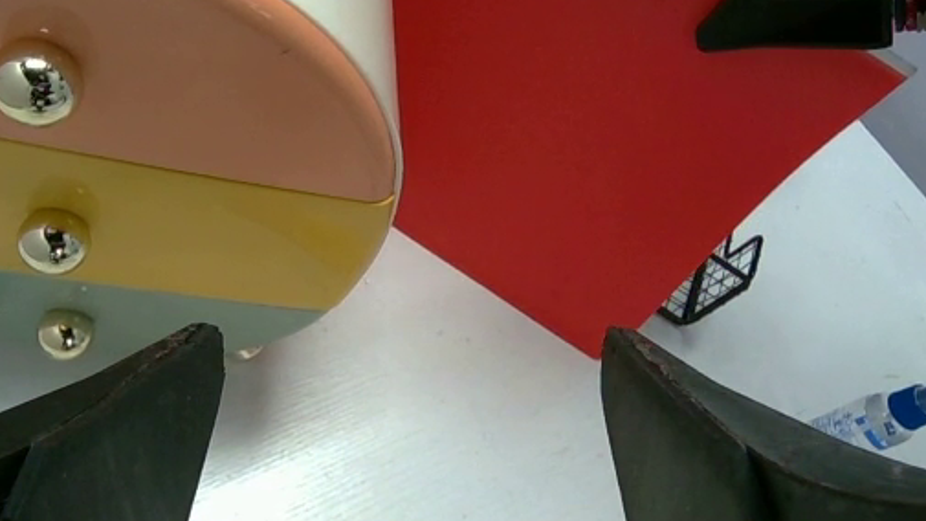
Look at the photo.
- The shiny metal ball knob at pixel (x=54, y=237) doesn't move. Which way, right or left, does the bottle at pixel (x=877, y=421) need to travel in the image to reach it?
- left
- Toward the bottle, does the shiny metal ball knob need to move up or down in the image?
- down
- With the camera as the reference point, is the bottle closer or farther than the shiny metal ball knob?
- farther
